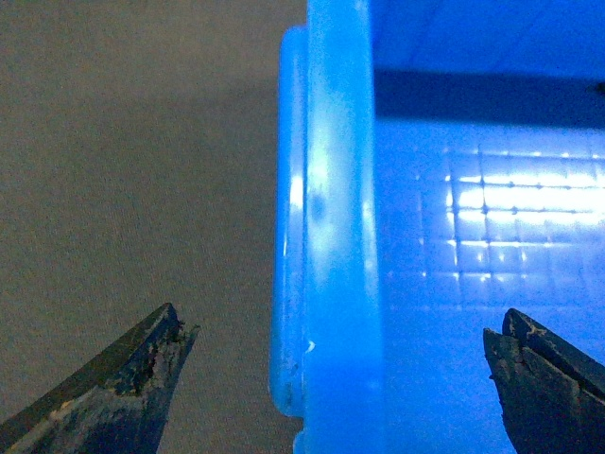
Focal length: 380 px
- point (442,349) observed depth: 23.4 centimetres
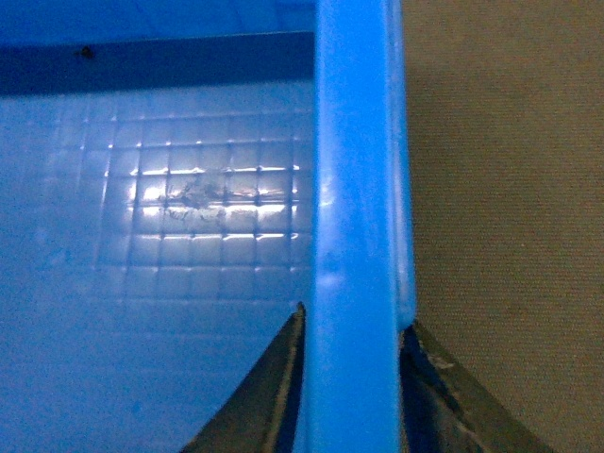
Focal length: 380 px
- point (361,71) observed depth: 7.6 centimetres
